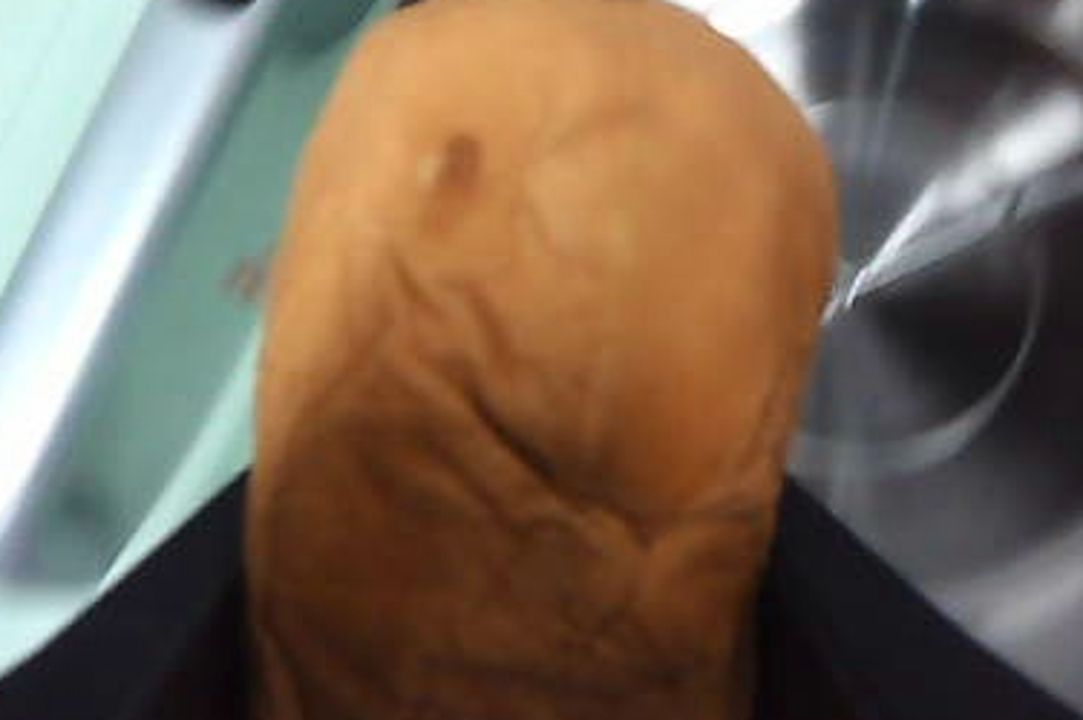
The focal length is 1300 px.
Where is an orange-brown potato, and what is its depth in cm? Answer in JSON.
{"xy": [537, 419], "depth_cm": 9.0}
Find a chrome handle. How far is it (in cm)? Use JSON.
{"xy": [119, 300], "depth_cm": 21.2}
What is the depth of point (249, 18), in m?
0.209
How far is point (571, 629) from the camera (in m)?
0.089
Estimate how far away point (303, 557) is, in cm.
9.3
